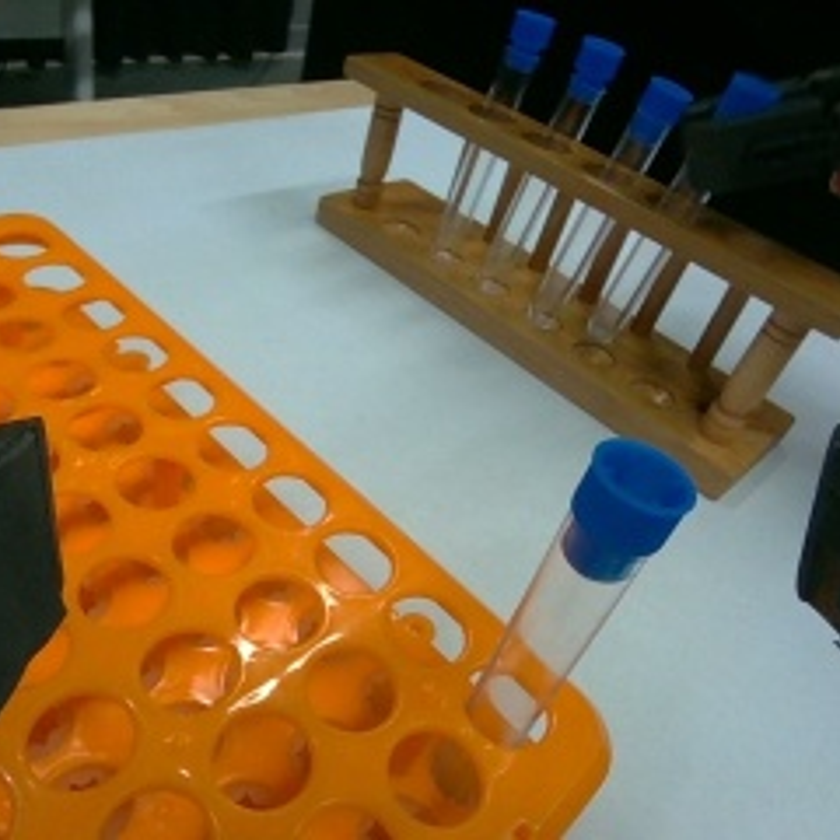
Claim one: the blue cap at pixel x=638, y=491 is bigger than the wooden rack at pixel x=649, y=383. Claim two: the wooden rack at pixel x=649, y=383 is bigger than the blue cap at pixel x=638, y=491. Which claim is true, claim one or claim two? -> claim two
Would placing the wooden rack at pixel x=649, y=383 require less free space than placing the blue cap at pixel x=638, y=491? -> no
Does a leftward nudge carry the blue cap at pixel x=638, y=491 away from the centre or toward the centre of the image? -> toward the centre
